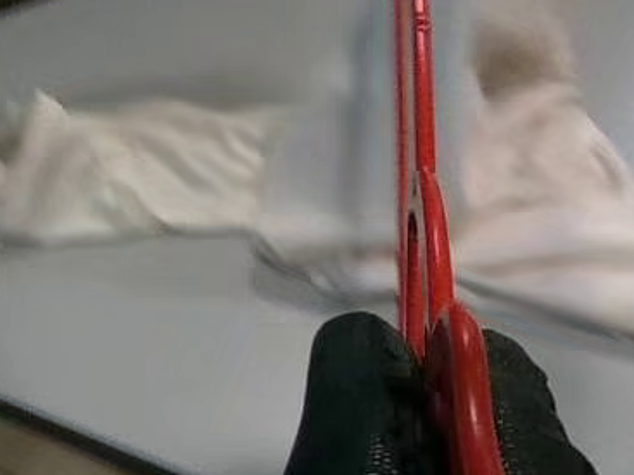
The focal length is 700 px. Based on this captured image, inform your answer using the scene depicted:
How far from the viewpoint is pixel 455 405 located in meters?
0.07

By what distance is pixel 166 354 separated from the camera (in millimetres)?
289

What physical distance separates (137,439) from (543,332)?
0.16 m

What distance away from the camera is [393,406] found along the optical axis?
67 mm

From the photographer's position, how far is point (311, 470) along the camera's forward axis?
0.207ft

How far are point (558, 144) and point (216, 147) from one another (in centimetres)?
18.7

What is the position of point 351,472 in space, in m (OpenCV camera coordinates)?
(0.003, 0.021, 0.061)

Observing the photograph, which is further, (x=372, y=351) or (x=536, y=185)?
(x=536, y=185)

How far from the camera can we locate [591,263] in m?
0.28

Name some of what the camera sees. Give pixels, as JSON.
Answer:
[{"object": "red bar", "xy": [424, 90]}]

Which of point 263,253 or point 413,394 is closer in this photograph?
point 413,394

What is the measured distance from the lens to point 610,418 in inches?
9.47

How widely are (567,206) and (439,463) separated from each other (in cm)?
27.1

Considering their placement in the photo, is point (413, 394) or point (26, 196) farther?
point (26, 196)

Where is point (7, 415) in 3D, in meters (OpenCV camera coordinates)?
(-0.129, 0.075, 0.295)

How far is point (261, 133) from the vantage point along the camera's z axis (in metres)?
0.41

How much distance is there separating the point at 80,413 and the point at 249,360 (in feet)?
0.22

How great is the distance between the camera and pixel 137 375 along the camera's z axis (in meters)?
0.28
